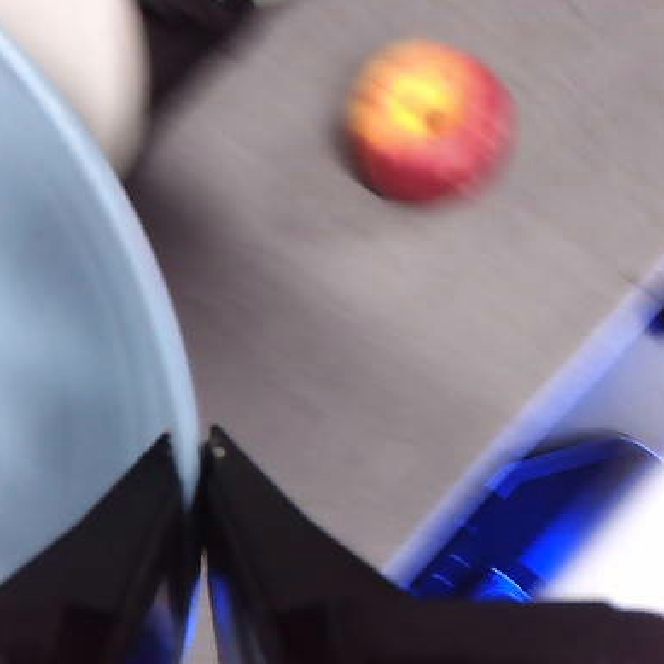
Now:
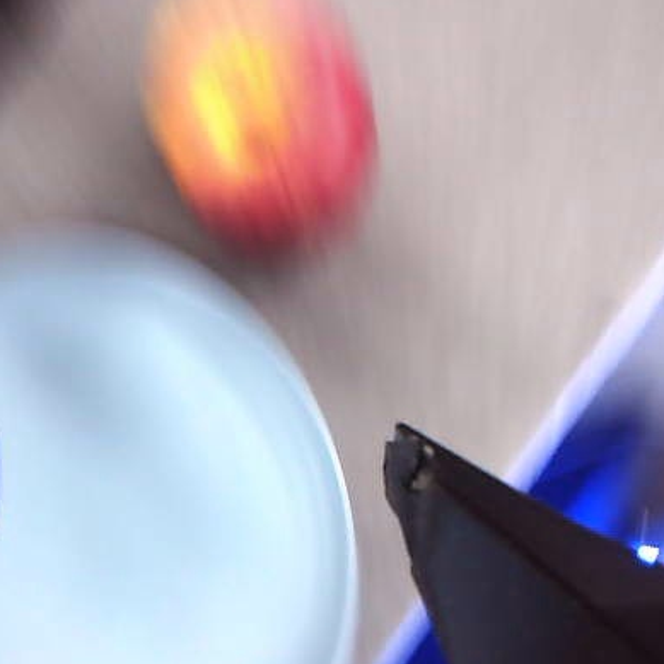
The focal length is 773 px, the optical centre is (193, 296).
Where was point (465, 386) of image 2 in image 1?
[549, 326]
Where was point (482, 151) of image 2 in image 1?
[572, 168]
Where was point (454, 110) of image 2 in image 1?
[554, 139]
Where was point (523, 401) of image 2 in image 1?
[589, 339]
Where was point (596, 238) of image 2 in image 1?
[647, 234]
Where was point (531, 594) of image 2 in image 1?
on the gripper
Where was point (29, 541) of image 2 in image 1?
on the gripper
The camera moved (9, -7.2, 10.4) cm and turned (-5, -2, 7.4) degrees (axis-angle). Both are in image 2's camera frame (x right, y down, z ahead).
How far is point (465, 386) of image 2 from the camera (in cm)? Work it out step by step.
In image 1: (549, 326)
Lens distortion: small
Corrected for the turn = (549, 326) rotated by (5, 2, -7.4) degrees = (580, 210)
Parallax in y = 210 - 386 = -176 px
Pixels from centre = 210 - 296 = -86 px
Depth = (focal length × move down - pixels from centre × move ahead) / parallax = (773 × (-7.2) - (-86) × 10.4) / (-176) = (-5565.6 - (-894.4)) / (-176) = -4671.2 / (-176) = 26.5 cm
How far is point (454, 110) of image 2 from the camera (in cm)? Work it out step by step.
In image 1: (554, 139)
Lens distortion: small
Corrected for the turn = (554, 139) rotated by (5, 2, -7.4) degrees = (568, 15)
Parallax in x = 568 - 454 = 114 px
Pixels from centre = 568 - 193 = 375 px
Depth = (focal length × move right - pixels from centre × move ahead) / parallax = (773 × 9 - 375 × 10.4) / 114 = (6957 - 3900) / 114 = 3057 / 114 = 26.8 cm
